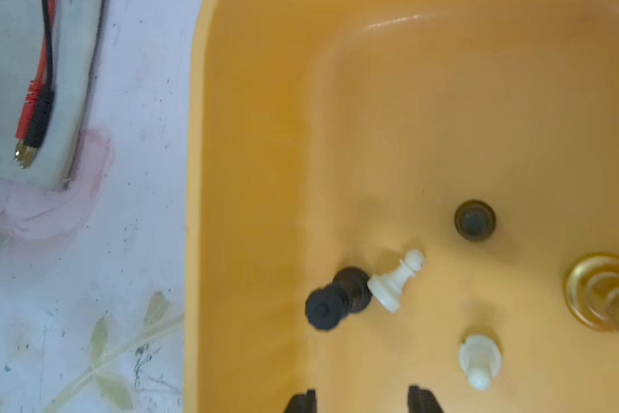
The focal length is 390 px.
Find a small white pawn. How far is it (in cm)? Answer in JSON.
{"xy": [387, 285], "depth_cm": 15.5}
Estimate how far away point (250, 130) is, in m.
0.142
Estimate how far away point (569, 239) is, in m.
0.144
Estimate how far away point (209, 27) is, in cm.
12.2
